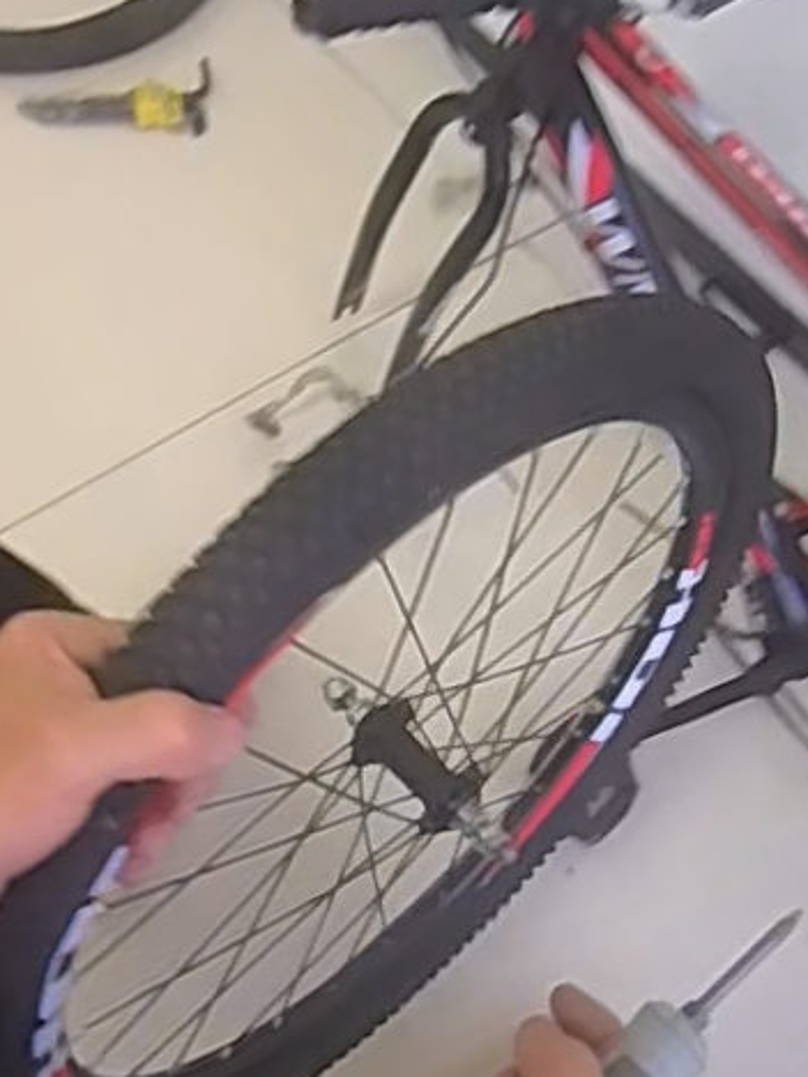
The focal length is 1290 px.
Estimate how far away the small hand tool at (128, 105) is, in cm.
143.0
